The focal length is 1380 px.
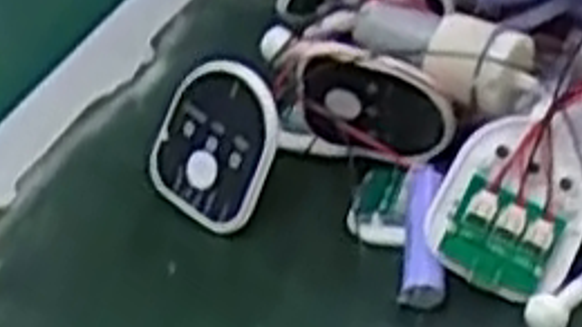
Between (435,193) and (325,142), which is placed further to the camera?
(325,142)

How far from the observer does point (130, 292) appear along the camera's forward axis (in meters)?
0.477

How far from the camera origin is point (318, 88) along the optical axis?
19.30 inches

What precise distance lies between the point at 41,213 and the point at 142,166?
4.3 centimetres

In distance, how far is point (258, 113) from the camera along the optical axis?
0.491m

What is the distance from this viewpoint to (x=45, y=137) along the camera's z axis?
53.7 cm

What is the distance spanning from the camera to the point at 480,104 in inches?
18.81

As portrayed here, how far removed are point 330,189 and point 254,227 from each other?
0.110 feet

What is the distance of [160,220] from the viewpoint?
1.693ft

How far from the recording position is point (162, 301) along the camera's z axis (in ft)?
1.558

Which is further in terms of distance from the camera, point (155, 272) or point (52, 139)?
point (52, 139)

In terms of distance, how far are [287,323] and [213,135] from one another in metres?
0.080

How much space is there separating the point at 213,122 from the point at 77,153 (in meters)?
0.077

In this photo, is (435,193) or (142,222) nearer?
(435,193)

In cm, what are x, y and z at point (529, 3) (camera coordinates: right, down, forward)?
(8.9, -6.0, 51.1)

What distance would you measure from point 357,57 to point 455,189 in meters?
0.060

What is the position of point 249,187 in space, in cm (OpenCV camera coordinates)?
(-1.5, 0.8, 49.4)

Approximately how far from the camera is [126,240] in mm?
504

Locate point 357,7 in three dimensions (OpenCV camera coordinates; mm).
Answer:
(24, -58, 508)

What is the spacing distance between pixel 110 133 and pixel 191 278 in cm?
10.3

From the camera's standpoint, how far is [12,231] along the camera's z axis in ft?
1.665
